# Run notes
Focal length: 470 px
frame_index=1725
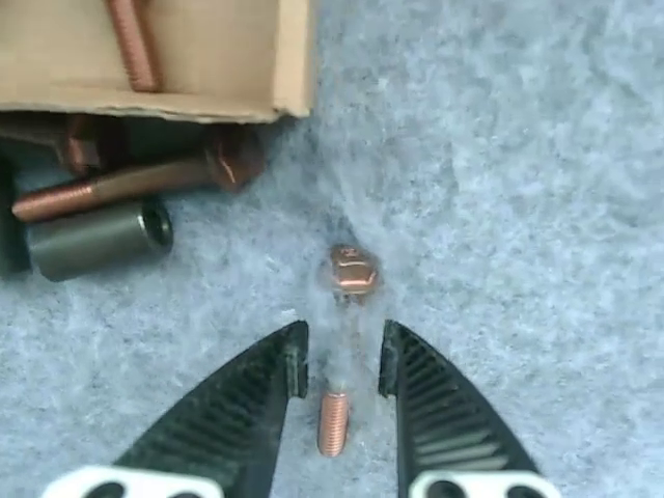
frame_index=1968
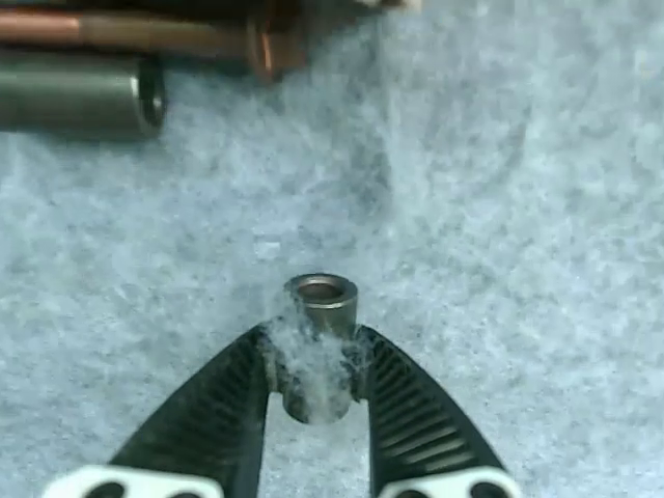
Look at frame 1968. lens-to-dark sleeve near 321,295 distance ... 11 cm.
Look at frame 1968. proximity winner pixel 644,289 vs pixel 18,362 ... Pixel 644,289.
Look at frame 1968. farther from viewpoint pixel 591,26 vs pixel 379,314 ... Pixel 379,314.
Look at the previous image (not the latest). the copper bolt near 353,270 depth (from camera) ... 13 cm.
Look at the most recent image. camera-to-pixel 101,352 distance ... 14 cm.
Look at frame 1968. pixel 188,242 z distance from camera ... 12 cm.
